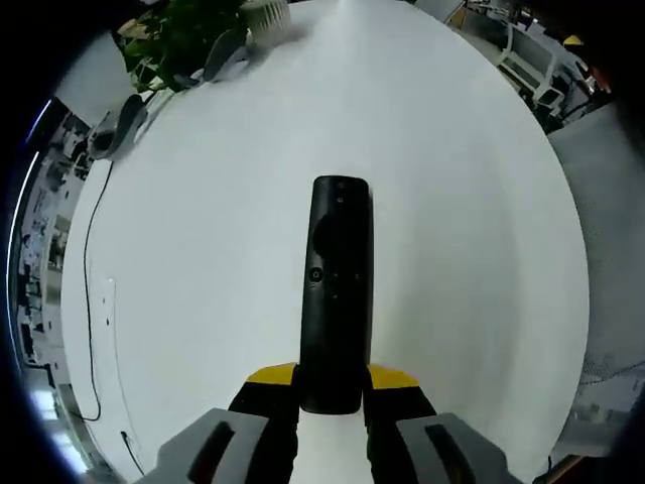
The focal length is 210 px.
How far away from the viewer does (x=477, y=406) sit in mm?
103

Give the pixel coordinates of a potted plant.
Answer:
(186, 40)

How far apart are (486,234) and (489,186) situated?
0.153ft

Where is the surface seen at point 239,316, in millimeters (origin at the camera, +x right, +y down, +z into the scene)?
(-67, 41, 138)

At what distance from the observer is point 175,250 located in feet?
0.51

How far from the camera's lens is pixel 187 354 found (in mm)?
136

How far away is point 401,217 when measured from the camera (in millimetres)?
139

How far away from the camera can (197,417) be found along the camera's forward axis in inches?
4.84

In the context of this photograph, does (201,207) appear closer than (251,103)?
Yes

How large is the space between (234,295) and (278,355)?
2.08 inches

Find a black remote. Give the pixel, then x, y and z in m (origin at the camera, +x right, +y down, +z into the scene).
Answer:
[337, 287], at (0.002, 0.016, 0.116)

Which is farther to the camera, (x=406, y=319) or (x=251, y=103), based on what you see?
(x=251, y=103)

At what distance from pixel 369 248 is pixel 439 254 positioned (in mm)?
50

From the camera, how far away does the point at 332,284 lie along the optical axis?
11.7 centimetres

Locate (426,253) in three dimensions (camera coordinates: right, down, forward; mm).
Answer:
(62, -3, 132)

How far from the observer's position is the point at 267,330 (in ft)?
0.44

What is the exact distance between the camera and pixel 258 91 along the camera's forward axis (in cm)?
19.3

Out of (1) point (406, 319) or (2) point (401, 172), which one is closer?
(1) point (406, 319)

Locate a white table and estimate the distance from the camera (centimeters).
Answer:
(202, 253), 15.2 centimeters

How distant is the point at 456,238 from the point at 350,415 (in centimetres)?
14.3
